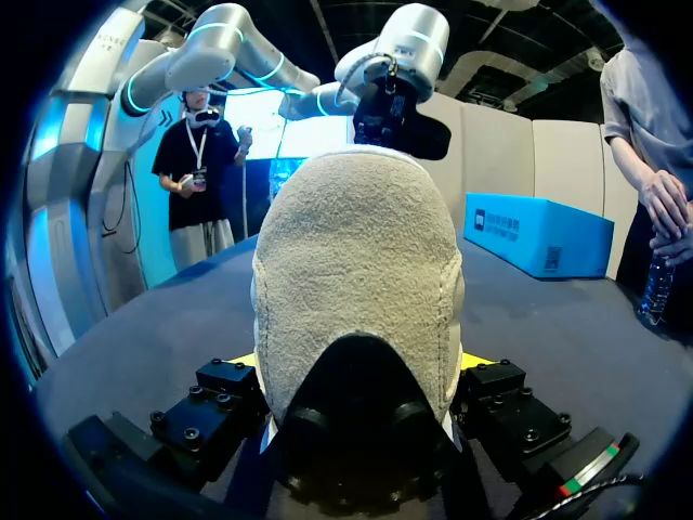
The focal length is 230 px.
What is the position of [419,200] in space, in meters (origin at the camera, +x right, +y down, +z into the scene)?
(0.019, -0.022, 0.072)

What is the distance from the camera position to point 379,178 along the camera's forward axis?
0.070 m

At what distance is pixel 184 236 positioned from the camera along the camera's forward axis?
0.850 meters

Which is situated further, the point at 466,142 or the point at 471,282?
the point at 466,142

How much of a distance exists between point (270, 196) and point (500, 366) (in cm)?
223.6

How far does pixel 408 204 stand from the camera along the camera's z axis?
0.071 m

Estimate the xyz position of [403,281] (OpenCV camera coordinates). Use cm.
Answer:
(1.2, 0.4, 6.7)

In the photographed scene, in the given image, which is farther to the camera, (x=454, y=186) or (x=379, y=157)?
(x=454, y=186)

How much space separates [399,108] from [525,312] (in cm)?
27.3

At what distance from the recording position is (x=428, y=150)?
0.757ft

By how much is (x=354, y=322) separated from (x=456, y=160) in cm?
208.4

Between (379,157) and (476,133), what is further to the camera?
(476,133)

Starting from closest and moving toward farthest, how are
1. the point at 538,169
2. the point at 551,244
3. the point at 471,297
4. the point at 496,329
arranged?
the point at 496,329 → the point at 471,297 → the point at 551,244 → the point at 538,169

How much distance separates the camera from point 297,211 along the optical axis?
0.070 metres

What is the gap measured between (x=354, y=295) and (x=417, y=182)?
44mm

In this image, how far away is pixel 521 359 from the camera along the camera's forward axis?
5.69 inches

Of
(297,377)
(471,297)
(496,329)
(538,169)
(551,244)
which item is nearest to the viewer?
(297,377)

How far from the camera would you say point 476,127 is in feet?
5.304

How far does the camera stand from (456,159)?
1.722 metres

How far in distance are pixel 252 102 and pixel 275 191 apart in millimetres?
918

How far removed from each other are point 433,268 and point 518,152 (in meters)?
2.414

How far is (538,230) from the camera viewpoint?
31.0cm

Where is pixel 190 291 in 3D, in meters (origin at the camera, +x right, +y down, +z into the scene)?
(-0.237, 0.035, 0.249)
